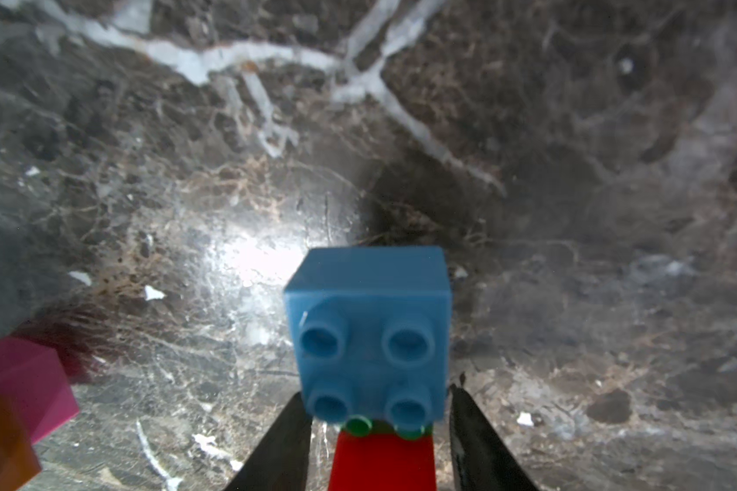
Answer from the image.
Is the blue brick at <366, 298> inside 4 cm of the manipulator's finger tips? no
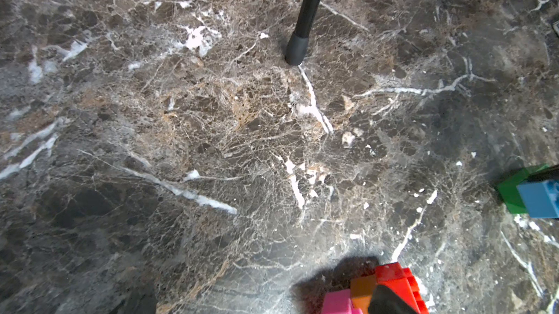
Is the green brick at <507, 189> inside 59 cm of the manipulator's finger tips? yes
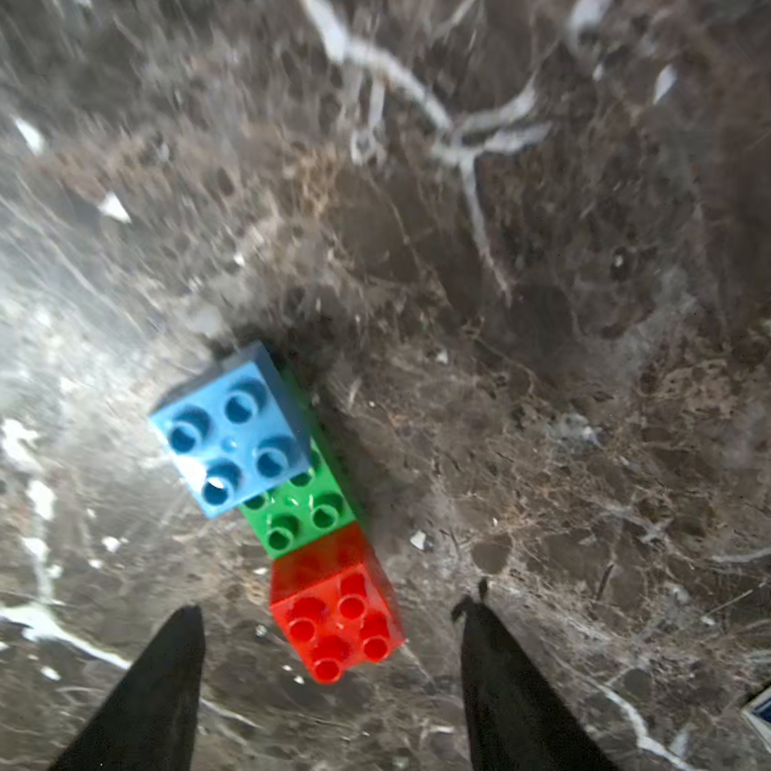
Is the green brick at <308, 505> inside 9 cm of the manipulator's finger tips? yes
